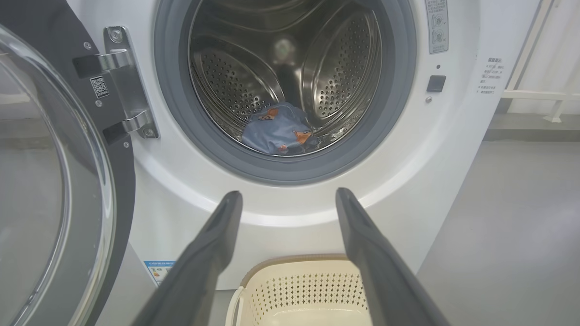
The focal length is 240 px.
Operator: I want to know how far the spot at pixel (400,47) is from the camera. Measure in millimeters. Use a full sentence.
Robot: The distance between the lens and the spot at pixel (400,47) is 291 millimeters.
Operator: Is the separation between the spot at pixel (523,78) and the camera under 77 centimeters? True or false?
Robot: False
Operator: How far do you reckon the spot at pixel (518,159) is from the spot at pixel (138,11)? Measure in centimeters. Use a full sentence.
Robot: As the crow flies, the spot at pixel (518,159) to the spot at pixel (138,11) is 151.0 centimeters.
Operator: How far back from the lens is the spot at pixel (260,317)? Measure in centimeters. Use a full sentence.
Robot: The spot at pixel (260,317) lies at roughly 46.6 centimeters from the camera.
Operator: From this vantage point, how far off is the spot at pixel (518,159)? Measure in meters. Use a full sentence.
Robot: The distance from the camera to the spot at pixel (518,159) is 1.066 meters.
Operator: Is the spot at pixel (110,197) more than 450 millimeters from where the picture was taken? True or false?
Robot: False
